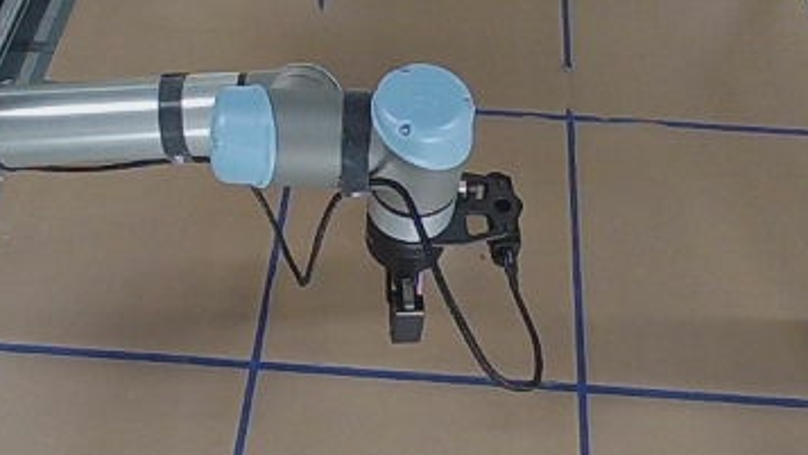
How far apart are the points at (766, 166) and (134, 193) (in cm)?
89.2
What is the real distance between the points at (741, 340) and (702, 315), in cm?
5.3
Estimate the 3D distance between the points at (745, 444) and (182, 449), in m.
0.65
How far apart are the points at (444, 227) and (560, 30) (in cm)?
70.9
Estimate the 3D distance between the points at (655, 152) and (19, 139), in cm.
84.1
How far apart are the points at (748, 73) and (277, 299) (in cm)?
78.4
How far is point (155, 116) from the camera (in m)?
0.72
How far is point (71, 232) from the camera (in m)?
1.13
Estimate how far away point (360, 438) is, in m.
0.97
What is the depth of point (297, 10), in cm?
135.8
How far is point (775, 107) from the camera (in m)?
1.25
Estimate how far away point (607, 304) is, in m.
1.07
